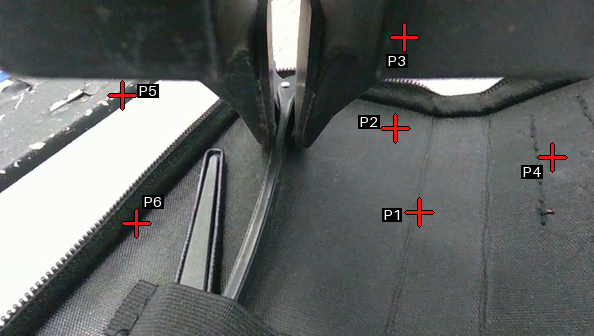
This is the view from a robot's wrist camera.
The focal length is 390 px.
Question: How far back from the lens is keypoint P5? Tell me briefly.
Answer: Close to 18.5 cm.

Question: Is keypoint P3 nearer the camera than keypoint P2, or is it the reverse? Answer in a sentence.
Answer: Keypoint P3 is nearer.

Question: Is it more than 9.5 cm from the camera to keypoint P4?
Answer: yes

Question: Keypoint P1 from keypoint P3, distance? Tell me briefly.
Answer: Roughly 10.8 cm.

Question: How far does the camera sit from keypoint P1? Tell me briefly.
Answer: About 13.4 cm from the camera.

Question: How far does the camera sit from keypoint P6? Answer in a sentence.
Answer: That's 13.0 cm.

